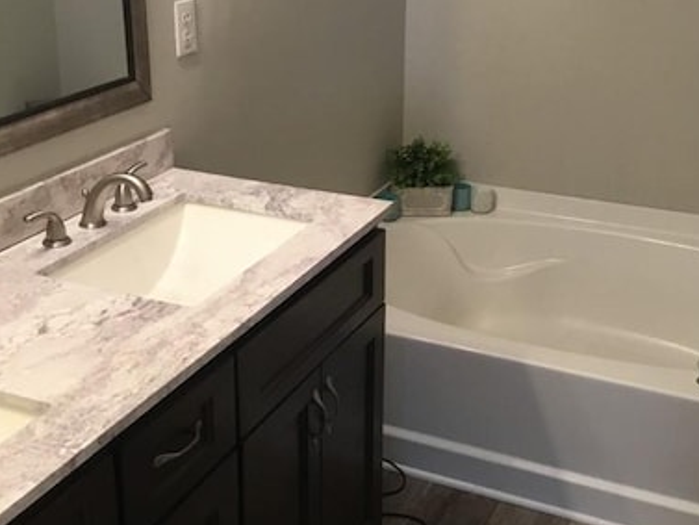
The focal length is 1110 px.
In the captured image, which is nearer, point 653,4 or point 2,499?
point 2,499

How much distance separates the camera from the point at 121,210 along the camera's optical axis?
2.00m

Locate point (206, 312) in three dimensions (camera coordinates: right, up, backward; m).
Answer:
(-0.20, -0.07, -1.58)

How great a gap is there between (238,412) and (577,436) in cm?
114

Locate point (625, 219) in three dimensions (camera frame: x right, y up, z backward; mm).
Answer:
(804, 125, -3231)

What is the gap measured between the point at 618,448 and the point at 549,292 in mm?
837

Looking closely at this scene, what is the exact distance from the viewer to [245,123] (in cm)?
252

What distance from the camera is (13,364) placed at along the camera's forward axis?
1435 mm

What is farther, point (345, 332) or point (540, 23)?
point (540, 23)

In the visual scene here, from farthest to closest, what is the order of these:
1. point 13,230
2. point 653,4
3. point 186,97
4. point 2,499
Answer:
point 653,4
point 186,97
point 13,230
point 2,499

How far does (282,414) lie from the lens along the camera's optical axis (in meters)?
1.76

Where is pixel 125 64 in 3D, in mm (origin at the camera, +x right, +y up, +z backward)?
(-424, 375, -2078)

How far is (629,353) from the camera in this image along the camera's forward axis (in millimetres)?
3119

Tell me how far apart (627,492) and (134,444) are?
1.47 meters

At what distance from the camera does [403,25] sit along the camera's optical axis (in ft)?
10.8

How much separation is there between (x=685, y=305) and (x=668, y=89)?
599mm

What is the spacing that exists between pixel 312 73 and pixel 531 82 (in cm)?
76

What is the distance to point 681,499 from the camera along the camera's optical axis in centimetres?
246

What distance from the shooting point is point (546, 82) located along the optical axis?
3191 millimetres

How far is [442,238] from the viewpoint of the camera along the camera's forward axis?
3245mm

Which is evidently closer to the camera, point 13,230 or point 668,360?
point 13,230

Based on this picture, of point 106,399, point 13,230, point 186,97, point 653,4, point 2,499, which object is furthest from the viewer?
point 653,4

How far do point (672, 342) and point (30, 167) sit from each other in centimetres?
194
